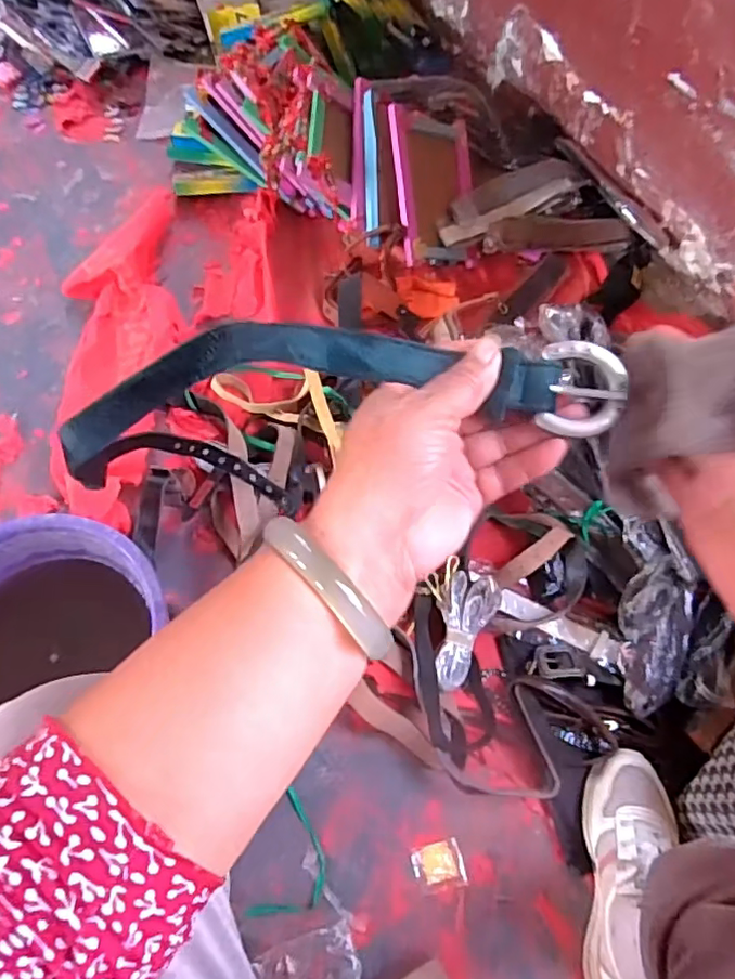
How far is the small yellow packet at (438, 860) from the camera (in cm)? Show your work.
Edges: (413, 873), (463, 860)
Actual size: about 5.7 cm
Apparent size = sqrt((463 - 413)^2 + (873 - 860)^2) = 52 px
Focal length: about 640 px
Distance from the camera = focal length * actual size / apparent size = 640 * 5.7 / 52 = 70.2 cm
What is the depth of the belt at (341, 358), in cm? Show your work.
Edges: (102, 397), (609, 429)
Actual size: about 26.4 cm
Apparent size = sqrt((609 - 102)^2 + (429 - 397)^2) = 508 px
Distance from the camera = focal length * actual size / apparent size = 640 * 26.4 / 508 = 33.3 cm
